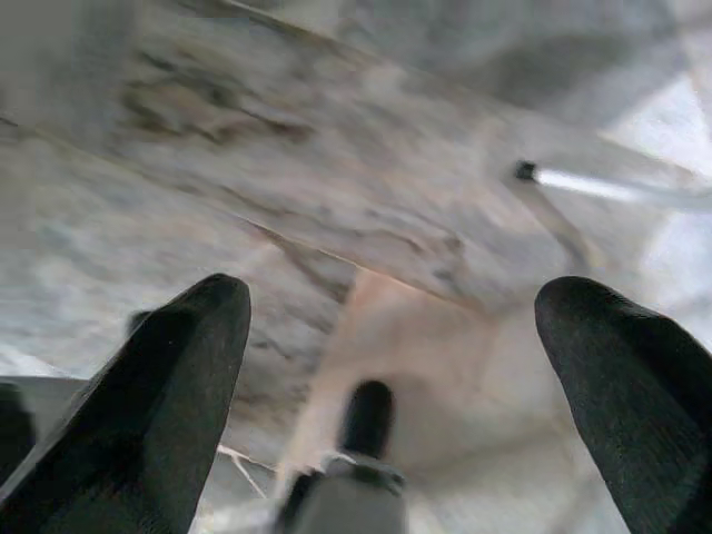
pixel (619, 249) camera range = 650 mm
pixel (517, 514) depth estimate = 626 mm
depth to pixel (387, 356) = 651 mm
